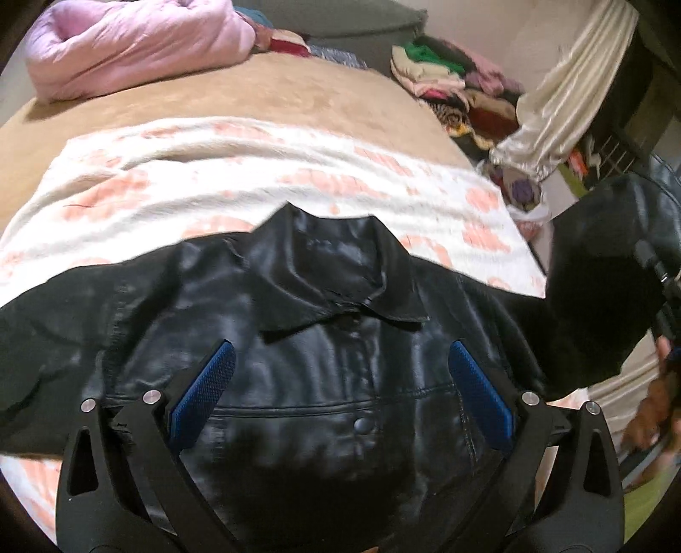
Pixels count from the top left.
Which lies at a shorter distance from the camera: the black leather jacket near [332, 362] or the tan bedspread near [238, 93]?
The black leather jacket
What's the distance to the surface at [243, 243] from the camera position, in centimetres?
25.2cm
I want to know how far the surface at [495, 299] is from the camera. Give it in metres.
0.304m
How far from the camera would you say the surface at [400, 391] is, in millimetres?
227mm
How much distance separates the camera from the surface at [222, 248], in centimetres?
24.1cm
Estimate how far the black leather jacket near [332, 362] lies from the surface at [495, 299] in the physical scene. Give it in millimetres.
232mm
